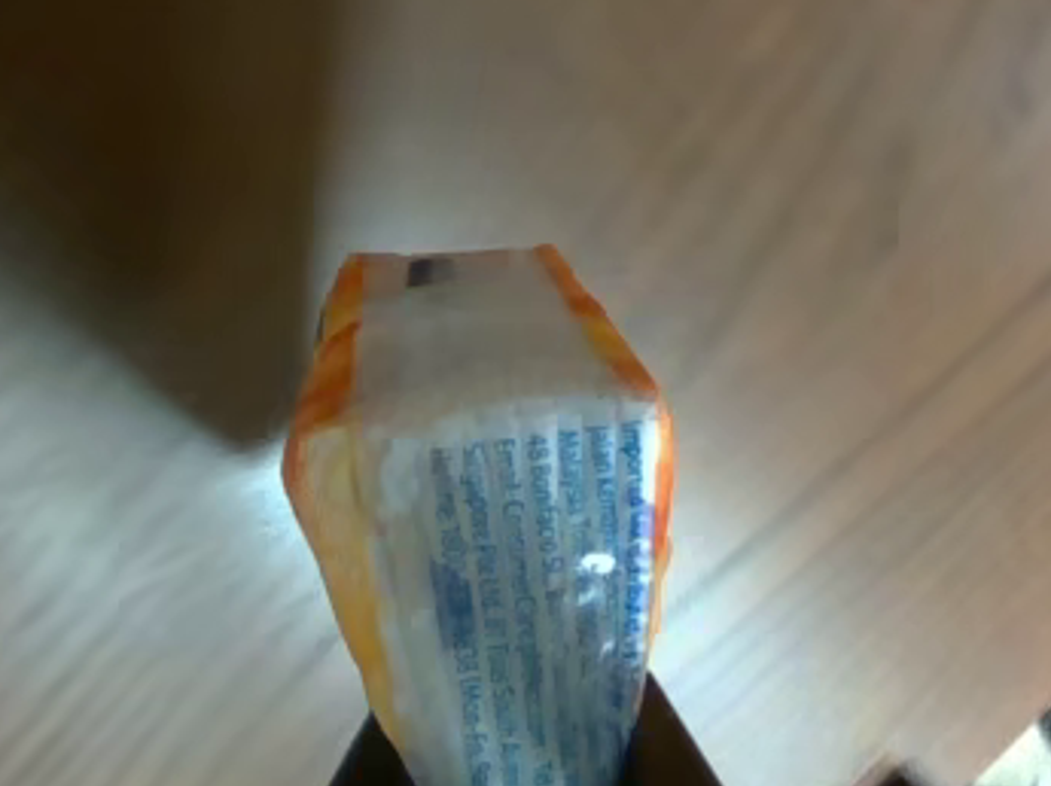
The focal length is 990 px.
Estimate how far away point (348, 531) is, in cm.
6.7
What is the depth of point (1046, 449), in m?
0.256
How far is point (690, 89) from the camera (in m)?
0.148
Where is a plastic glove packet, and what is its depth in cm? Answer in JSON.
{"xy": [479, 449], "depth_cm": 6.5}
